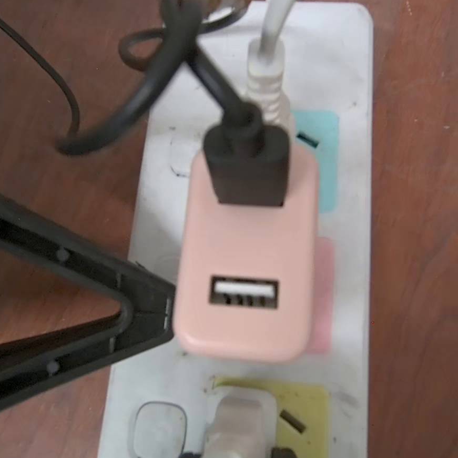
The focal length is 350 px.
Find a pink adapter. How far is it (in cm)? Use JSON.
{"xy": [244, 286], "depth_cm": 6.4}
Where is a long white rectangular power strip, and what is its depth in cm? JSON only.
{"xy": [163, 383], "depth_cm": 10.6}
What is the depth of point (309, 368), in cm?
10.3
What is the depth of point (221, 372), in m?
0.10
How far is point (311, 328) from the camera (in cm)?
6.3
